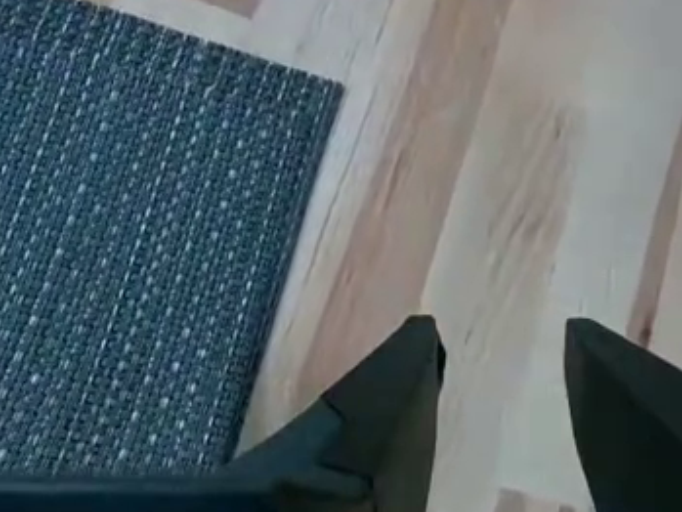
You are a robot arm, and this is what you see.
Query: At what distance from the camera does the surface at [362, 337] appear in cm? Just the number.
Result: 21.2
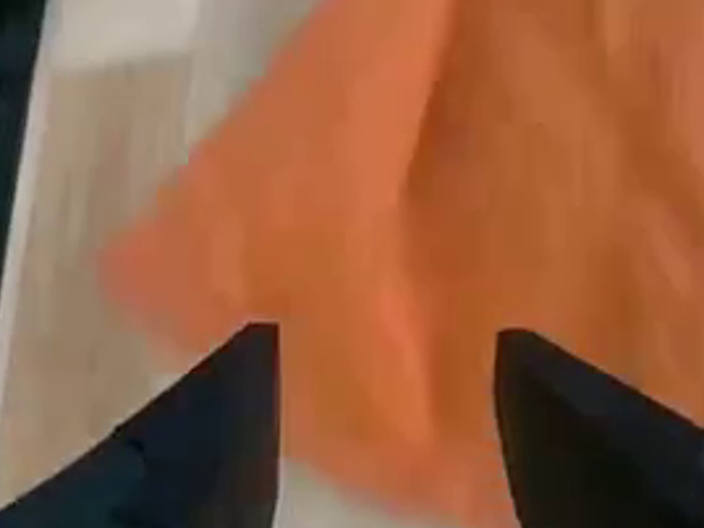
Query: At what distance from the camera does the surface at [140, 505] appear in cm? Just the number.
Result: 6.2
